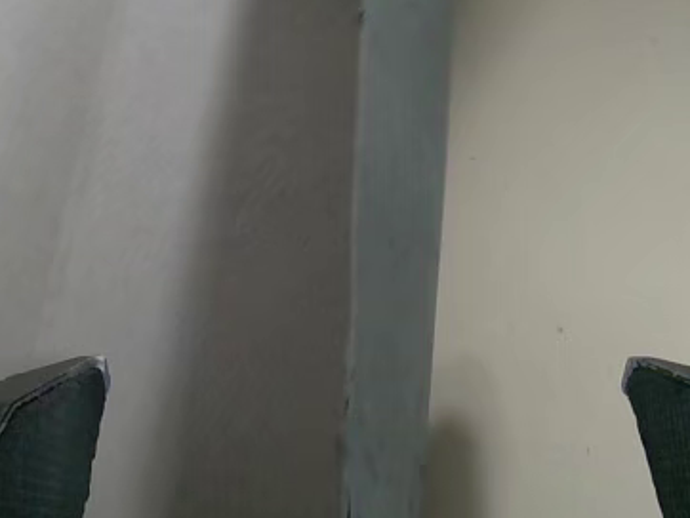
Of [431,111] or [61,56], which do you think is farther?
[61,56]

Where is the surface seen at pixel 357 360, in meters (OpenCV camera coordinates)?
(0.001, 0.012, 0.089)

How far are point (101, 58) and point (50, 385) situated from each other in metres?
0.069

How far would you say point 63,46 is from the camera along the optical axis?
5.11 inches

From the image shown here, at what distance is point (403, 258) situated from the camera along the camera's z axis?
96mm

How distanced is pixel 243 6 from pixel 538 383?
0.085 m

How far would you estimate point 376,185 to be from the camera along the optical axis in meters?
0.098

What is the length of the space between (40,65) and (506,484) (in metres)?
0.103

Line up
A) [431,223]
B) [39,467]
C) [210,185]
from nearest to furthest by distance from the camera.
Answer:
[39,467] → [431,223] → [210,185]

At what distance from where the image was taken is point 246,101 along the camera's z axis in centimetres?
13.2

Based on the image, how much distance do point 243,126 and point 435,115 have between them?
0.039 metres

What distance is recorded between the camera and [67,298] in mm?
111

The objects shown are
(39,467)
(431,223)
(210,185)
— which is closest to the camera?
(39,467)

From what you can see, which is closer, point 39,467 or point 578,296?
point 39,467

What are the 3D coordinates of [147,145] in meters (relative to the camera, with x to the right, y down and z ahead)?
(-0.033, -0.019, 0.125)

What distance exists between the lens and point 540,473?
11.5 centimetres

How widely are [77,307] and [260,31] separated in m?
0.062

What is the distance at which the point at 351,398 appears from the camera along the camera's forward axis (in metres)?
0.087

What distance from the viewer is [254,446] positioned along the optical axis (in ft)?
0.344

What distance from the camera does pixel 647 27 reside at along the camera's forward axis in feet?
0.504

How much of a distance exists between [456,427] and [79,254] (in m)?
0.064

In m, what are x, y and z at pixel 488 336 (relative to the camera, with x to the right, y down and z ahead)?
(0.023, 0.013, 0.122)

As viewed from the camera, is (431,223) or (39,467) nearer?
(39,467)
